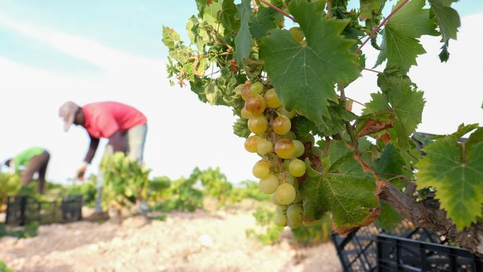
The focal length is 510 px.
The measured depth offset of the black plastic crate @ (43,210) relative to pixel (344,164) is 91 inches.
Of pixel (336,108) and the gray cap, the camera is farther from the gray cap.
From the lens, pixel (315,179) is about 37 inches away.
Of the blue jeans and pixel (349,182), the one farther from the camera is the blue jeans.
